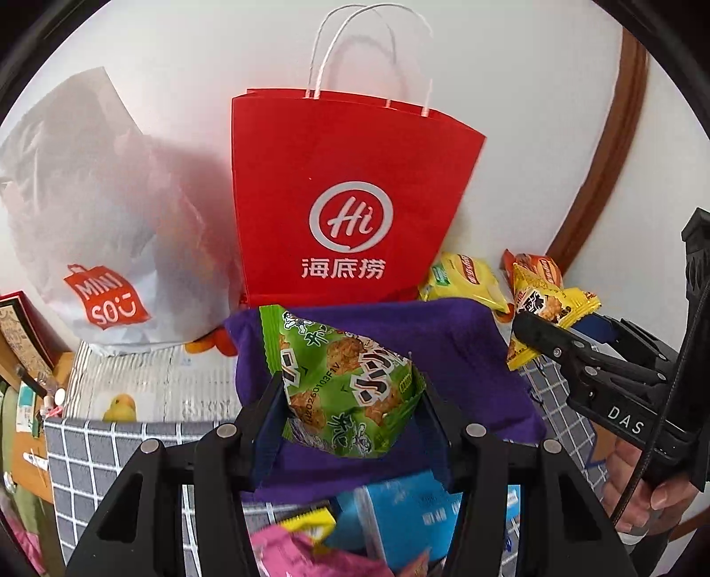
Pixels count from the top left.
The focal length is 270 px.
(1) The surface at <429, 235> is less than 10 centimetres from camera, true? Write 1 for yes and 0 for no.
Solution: 0
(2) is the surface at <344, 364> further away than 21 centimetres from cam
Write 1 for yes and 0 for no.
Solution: 0
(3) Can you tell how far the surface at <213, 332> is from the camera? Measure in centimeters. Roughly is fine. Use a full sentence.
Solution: The surface at <213, 332> lies at roughly 32 centimetres from the camera.
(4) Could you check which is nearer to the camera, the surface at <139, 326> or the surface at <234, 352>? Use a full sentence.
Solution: Of the surface at <139, 326> and the surface at <234, 352>, the camera is closer to the surface at <139, 326>.
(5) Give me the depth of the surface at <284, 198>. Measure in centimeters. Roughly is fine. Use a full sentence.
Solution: The distance between the lens and the surface at <284, 198> is 23 centimetres.
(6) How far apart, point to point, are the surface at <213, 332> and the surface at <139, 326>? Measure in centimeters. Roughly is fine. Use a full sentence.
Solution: A straight line from the surface at <213, 332> to the surface at <139, 326> would be 10 centimetres long.
